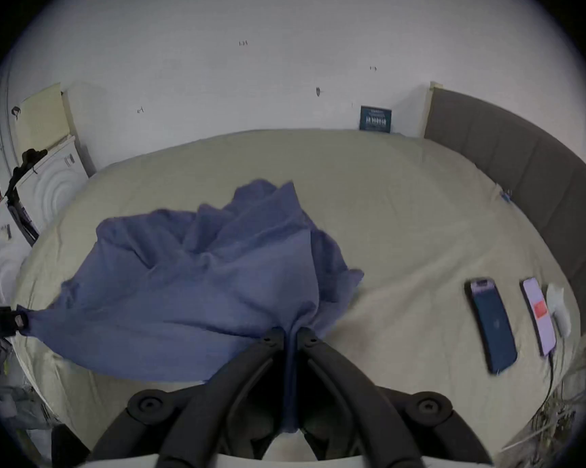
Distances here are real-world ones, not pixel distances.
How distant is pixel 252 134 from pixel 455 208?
82.9cm

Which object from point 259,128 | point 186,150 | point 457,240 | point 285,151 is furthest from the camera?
point 259,128

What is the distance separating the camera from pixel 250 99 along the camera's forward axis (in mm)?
785

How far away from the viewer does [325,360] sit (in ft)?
0.23

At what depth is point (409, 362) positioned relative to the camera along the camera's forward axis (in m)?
0.15

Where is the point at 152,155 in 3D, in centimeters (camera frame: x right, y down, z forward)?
(-74.1, -43.0, 79.8)

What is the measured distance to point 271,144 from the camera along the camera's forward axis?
0.63 metres

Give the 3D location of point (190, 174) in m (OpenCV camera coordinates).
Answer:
(-0.288, -0.171, 0.482)

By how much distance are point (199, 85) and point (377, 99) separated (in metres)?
0.89

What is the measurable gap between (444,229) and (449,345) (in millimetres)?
214

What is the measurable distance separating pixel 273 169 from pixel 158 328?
0.40 meters

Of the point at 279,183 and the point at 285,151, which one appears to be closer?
the point at 279,183

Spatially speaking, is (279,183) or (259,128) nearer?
(279,183)

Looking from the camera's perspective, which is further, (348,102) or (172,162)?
(348,102)

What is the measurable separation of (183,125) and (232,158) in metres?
0.62

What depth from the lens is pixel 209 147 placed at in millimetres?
702

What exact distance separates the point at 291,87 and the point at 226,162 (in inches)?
22.79

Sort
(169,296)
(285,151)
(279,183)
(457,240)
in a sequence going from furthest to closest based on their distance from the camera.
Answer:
1. (285,151)
2. (279,183)
3. (457,240)
4. (169,296)

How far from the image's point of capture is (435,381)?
0.416 ft

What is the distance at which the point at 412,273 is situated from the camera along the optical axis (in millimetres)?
229

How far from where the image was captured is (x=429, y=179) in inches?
16.19

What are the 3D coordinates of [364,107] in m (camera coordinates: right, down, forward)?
(0.361, -0.652, 0.810)

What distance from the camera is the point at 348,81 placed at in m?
0.72
